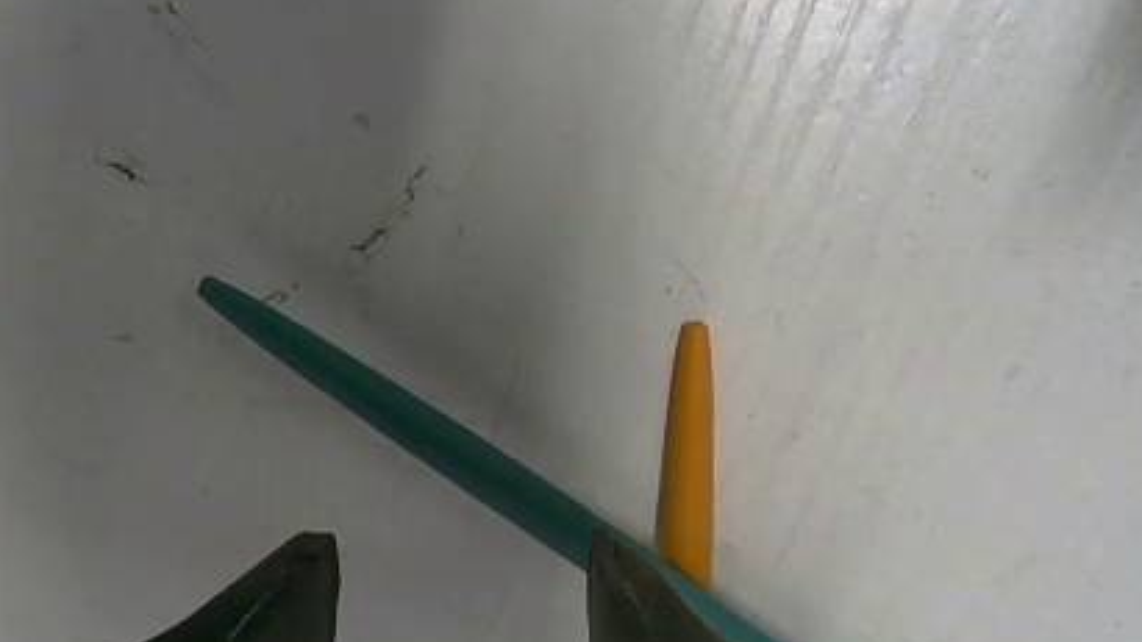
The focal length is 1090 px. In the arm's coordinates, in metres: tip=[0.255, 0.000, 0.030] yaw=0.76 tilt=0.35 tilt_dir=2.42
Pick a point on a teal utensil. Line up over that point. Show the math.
Teal utensil: pixel (448, 443)
Going straight down, the gripper lands at: (467, 472)
Gap right in the picture ≈ -0.003 m
Gap up in the picture ≈ 0.006 m
Picture right, in the arm's axes = (cos(yaw), sin(yaw)) = (cos(0.76), sin(0.76)) = (0.725, 0.689)
Picture up, in the arm's axes = (-sin(yaw), cos(yaw)) = (-0.689, 0.725)
Move = gap right × picture right + gap up × picture up = -0.003 × (0.725, 0.689) + 0.006 × (-0.689, 0.725) = (-0.006, 0.002) m
New position = tip + move = (0.255, 0.000) + (-0.006, 0.002) = (0.249, 0.002) m
Length of the move = √((-0.006)² + 0.002²) = 0.006 m
Already lined up (within 0.02 m)? 0.006 < 0.02, so yes
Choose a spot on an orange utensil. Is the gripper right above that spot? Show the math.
Orange utensil: pixel (687, 443)
Going straight down, the gripper lands at: (467, 472)
Gap right in the picture ≈ 0.032 m
Gap up in the picture ≈ 0.006 m
Picture right, in the arm's axes = (cos(yaw), sin(yaw)) = (cos(0.76), sin(0.76)) = (0.725, 0.689)
Picture up, in the arm's axes = (-sin(yaw), cos(yaw)) = (-0.689, 0.725)
Move = gap right × picture right + gap up × picture up = 0.032 × (0.725, 0.689) + 0.006 × (-0.689, 0.725) = (0.019, 0.026) m
New position = tip + move = (0.255, 0.000) + (0.019, 0.026) = (0.274, 0.026) m
Length of the move = √(0.019² + 0.026²) = 0.032 m
Lined up (within 0.02 m)? 0.032 ≥ 0.02, so no
